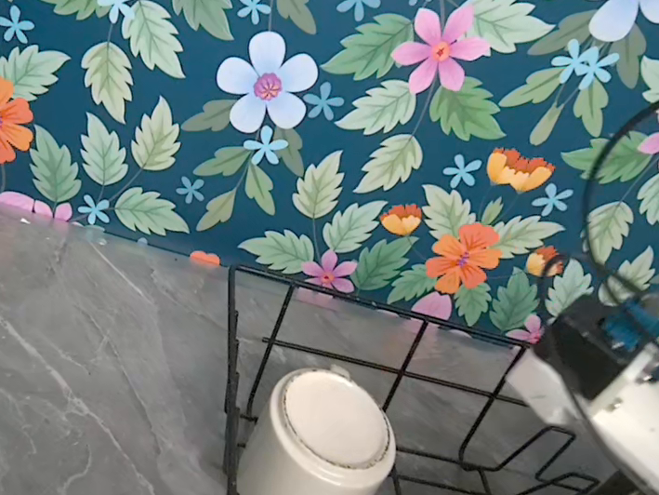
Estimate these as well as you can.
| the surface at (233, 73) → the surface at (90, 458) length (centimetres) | 32.3 |
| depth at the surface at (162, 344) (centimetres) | 51.9 |
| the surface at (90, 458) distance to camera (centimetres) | 41.4 |
